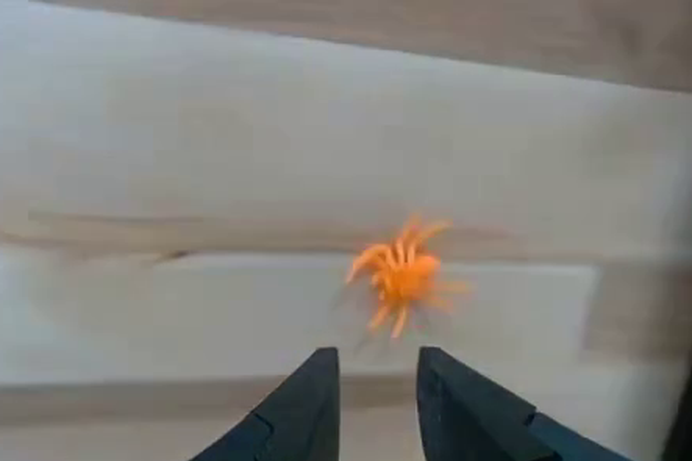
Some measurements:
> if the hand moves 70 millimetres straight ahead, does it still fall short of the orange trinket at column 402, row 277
No.
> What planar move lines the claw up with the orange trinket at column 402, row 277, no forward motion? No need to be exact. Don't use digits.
Nine millimetres to the right, five millimetres up.
